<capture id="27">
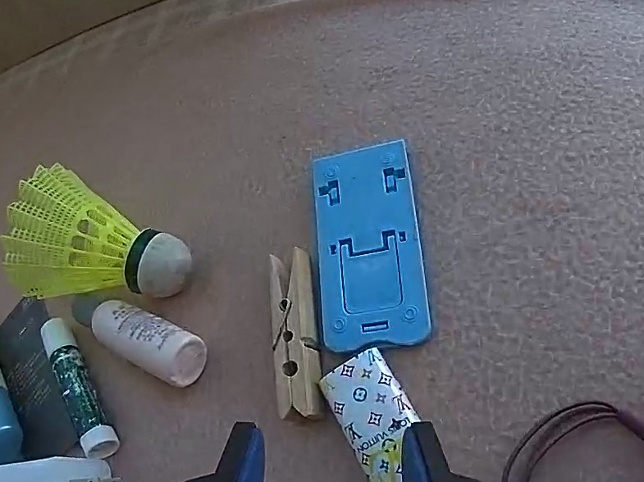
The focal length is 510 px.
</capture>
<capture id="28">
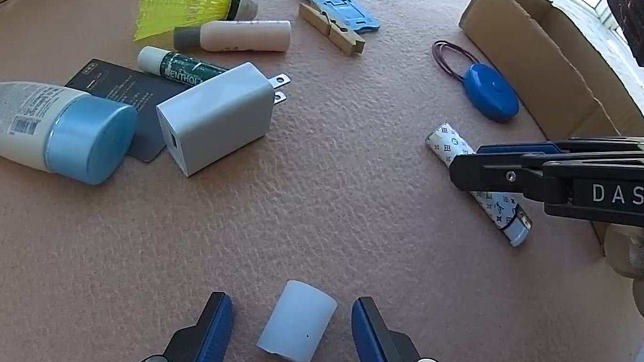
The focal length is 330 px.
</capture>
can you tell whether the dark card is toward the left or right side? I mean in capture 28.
left
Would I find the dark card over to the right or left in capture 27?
left
